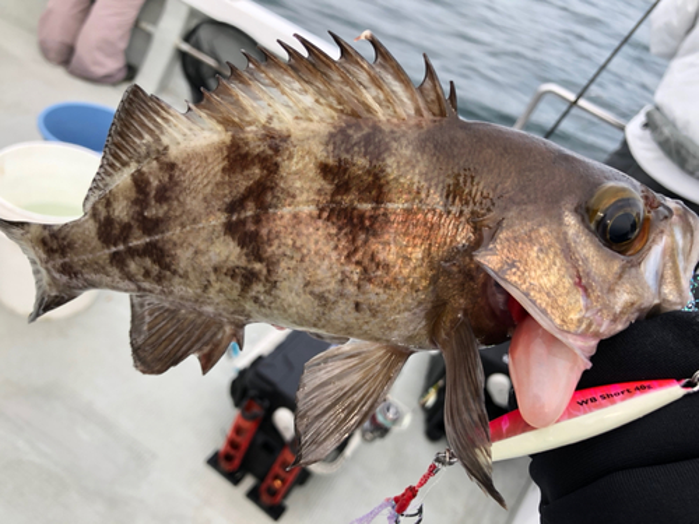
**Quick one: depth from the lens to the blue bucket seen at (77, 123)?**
I'd say 228.6 centimeters.

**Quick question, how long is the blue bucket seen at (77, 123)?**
About 27.0 centimeters, I think.

